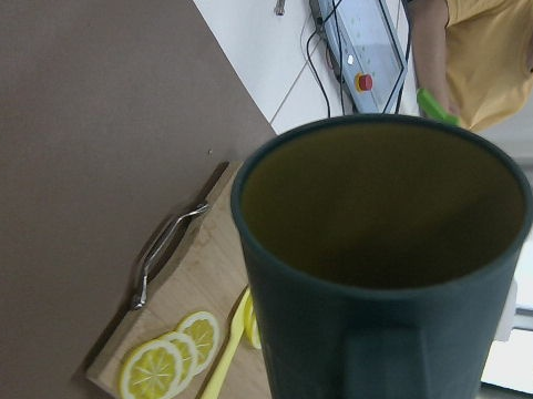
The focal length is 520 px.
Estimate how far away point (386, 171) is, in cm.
16.7
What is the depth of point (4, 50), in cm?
33.1
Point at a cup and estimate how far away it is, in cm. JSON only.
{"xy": [385, 224], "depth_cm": 17.7}
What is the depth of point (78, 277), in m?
0.384
